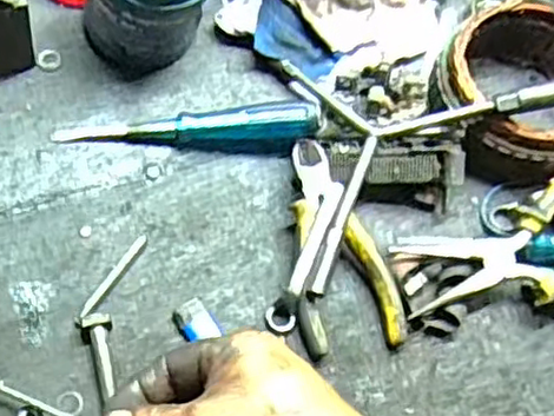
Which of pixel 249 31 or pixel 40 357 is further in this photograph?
pixel 249 31

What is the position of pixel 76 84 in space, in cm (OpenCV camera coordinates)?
(-15.6, -9.6, 60.5)

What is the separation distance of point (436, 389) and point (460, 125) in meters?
0.186

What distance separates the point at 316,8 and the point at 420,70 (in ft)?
0.306

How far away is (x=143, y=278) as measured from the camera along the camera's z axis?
54.7 centimetres

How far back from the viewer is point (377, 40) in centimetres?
65.1

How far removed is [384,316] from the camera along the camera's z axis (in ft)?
1.838

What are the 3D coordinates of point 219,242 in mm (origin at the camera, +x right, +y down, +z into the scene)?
(-42, 25, 573)

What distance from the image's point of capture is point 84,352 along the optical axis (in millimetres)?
521

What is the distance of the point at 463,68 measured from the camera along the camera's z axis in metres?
0.596

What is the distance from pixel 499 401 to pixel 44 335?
0.315m

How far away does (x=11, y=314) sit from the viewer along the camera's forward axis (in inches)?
20.58

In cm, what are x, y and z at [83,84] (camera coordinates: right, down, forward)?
(-15.1, -9.6, 60.6)

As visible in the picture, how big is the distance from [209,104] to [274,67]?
2.36 inches

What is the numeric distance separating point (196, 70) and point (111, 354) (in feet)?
0.783

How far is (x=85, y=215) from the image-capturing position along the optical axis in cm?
56.1

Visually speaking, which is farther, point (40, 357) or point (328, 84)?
point (328, 84)

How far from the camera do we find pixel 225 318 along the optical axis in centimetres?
55.2

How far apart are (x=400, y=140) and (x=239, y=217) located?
13.0 cm

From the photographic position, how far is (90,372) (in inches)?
20.33
